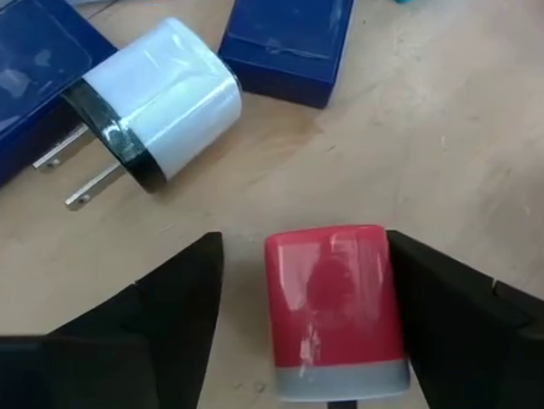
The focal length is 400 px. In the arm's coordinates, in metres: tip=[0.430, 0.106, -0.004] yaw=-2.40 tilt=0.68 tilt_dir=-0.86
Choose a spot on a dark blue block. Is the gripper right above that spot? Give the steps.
Dark blue block: at (283, 38)
Spot straight below the gripper: (312, 254)
Gap right in the image ≈ -0.008 m
Gap up in the image ≈ 0.058 m
Image right, in the arm's axes = (cos(yaw), sin(yaw)) = (cos(-2.40), sin(-2.40)) = (-0.737, -0.675)
Image up, in the arm's axes = (-sin(yaw), cos(yaw)) = (0.675, -0.737)
Move = gap right * image right + gap up * image up = -0.008 * (-0.737, -0.675) + 0.058 * (0.675, -0.737) = (0.045, -0.037) m
Target = tip + move = (0.430, 0.106) + (0.045, -0.037) = (0.475, 0.069) m
Distance to move = sqrt(0.045^2 + (-0.037)^2) = 0.058 m
Lined up (within 0.02 m)? 0.058 >= 0.02, so no
